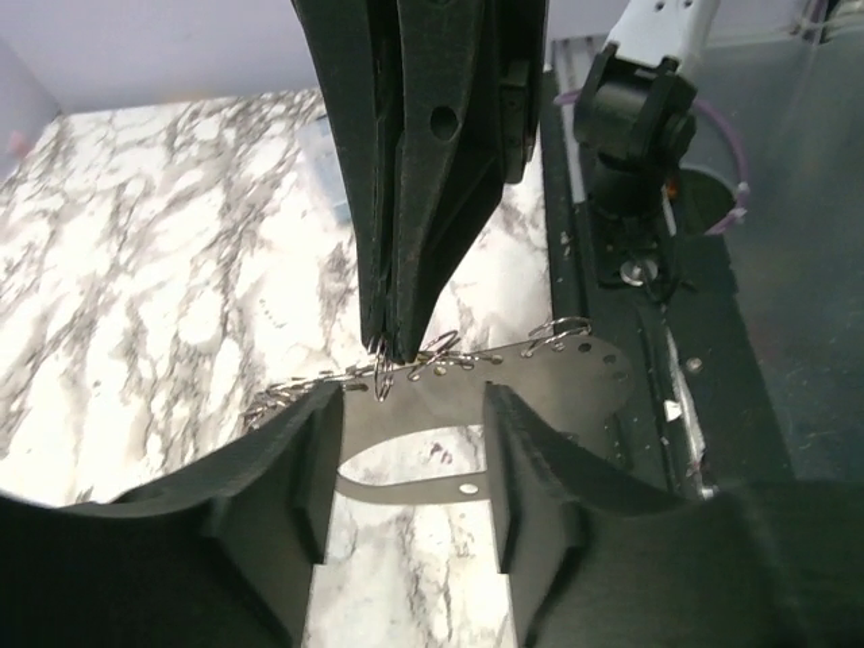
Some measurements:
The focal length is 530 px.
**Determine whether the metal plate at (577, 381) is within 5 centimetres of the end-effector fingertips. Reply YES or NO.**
NO

